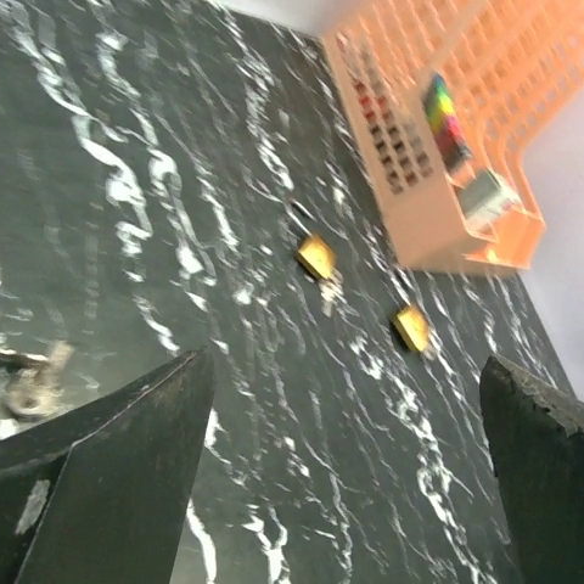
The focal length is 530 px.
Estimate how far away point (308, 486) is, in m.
0.364
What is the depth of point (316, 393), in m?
0.408
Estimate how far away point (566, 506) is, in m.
0.088
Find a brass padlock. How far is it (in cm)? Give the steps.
Pixel: (315, 254)
Edges: (289, 210), (328, 277)
Size in pixels = √((328 - 289)² + (277 - 210)²) = 78 px
Physical size ≈ 7.1 cm
Depth = focal length · physical size / size in pixels = 530 · 7.1 / 78 = 48.2 cm
